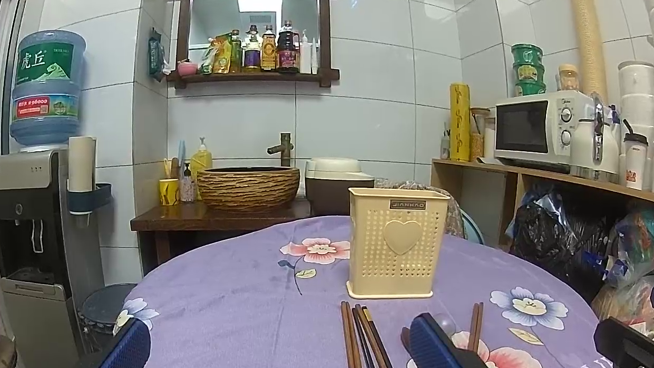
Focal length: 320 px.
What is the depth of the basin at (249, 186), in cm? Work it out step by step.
Physical span ≈ 14.8 cm
Edges: (247, 167), (249, 211)
Span in the image = √((249 - 247)² + (211 - 167)²) = 44 px
Depth = focal length × physical span / span in the image = 320 × 14.8 / 44 = 107.6 cm
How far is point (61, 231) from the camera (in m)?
0.820
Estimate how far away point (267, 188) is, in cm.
106.0
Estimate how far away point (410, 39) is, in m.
1.340
